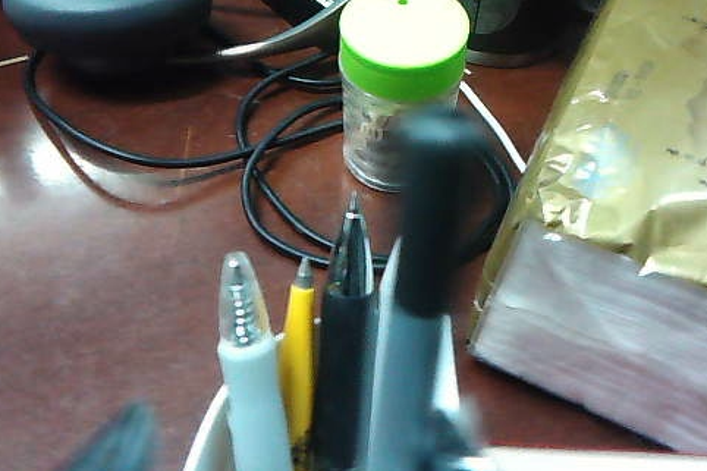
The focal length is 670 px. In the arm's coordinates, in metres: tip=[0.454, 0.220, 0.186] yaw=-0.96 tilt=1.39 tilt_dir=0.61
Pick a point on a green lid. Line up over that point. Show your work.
Green lid: at (401, 81)
Spot straight below the gripper: below the picture
Gap right in the picture: about 0.024 m
Gap up in the picture: about 0.158 m
Picture right, in the arm's axes = (cos(yaw), sin(yaw)) = (cos(-0.96), sin(-0.96)) = (0.574, -0.819)
Picture up, in the arm's axes = (-sin(yaw), cos(yaw)) = (0.819, 0.574)
Move = gap right * picture right + gap up * picture up = 0.024 * (0.574, -0.819) + 0.158 * (0.819, 0.574) = (0.143, 0.071) m
Target = tip + move = (0.454, 0.220) + (0.143, 0.071) = (0.597, 0.291) m
Length of the move = sqrt(0.143^2 + 0.071^2) = 0.160 m
Already lined up (within 0.02 m)? 0.160 >= 0.02, so no
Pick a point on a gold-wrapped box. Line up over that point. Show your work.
Gold-wrapped box: at (665, 148)
Spot straight below the gripper: below the picture
Gap right in the picture: about 0.096 m
Gap up in the picture: about 0.101 m
Picture right, in the arm's axes = (cos(yaw), sin(yaw)) = (cos(-0.96), sin(-0.96)) = (0.574, -0.819)
Picture up, in the arm's axes = (-sin(yaw), cos(yaw)) = (0.819, 0.574)
Move = gap right * picture right + gap up * picture up = 0.096 * (0.574, -0.819) + 0.101 * (0.819, 0.574) = (0.138, -0.021) m
Target = tip + move = (0.454, 0.220) + (0.138, -0.021) = (0.592, 0.199) m
Length of the move = sqrt(0.138^2 + (-0.021)^2) = 0.140 m
Already lined up (within 0.02 m)? 0.140 >= 0.02, so no
